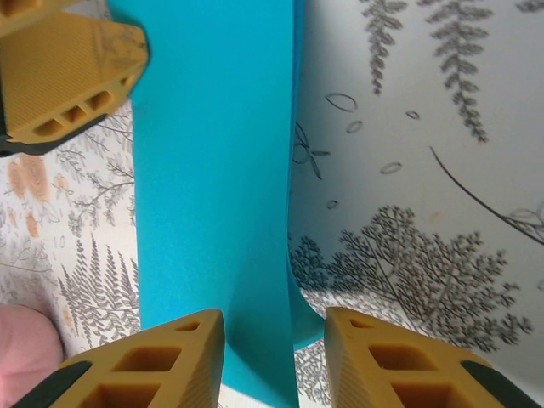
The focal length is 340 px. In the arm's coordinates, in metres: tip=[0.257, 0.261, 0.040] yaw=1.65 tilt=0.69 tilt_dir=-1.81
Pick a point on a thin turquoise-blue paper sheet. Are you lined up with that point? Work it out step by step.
Thin turquoise-blue paper sheet: at (214, 97)
Spot straight below the gripper: (305, 301)
Offset right in the image ≈ -0.041 m
Offset up in the image ≈ 0.062 m
Image right, in the arm's axes = (cos(yaw), sin(yaw)) = (cos(1.65), sin(1.65)) = (-0.079, 0.997)
Image up, in the arm's axes = (-sin(yaw), cos(yaw)) = (-0.997, -0.079)
Move = offset right × image right + offset up × image up = -0.041 × (-0.079, 0.997) + 0.062 × (-0.997, -0.079) = (-0.059, -0.046) m
New position = tip + move = (0.257, 0.261) + (-0.059, -0.046) = (0.198, 0.215) m
Distance to move = √((-0.059)² + (-0.046)²) = 0.075 m
Lined up (within 0.02 m)? 0.075 ≥ 0.02, so no
